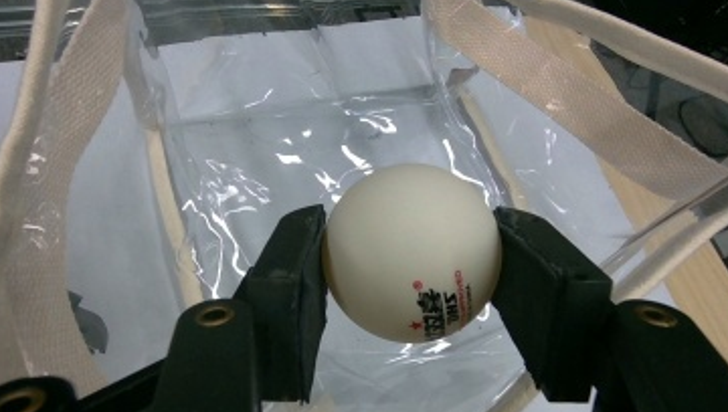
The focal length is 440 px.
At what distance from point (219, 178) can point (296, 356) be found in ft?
0.811

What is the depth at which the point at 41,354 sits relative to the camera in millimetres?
123

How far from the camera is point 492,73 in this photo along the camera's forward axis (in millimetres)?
234

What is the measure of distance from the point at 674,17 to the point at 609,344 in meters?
1.608

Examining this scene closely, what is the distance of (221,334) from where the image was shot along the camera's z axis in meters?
0.064

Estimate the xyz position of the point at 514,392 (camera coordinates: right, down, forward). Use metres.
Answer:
(0.030, 0.037, 0.086)

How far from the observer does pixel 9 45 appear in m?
1.082

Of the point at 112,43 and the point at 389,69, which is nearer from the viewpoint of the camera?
the point at 112,43

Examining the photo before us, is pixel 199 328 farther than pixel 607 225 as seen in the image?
No

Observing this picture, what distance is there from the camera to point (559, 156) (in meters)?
0.368

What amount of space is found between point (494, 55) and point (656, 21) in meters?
1.451

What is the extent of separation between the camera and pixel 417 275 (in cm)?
7.8

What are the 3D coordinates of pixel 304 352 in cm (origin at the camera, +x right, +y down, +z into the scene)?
(-1.0, 2.5, 7.5)

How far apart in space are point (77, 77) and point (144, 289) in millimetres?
158

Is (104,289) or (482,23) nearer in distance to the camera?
(482,23)

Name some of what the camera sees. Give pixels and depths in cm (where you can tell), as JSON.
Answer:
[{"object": "white ping-pong ball", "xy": [411, 251], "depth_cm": 7.9}, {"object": "cream handle", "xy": [33, 164]}]

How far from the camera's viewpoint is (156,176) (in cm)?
28.9

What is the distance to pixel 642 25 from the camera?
53.24 inches
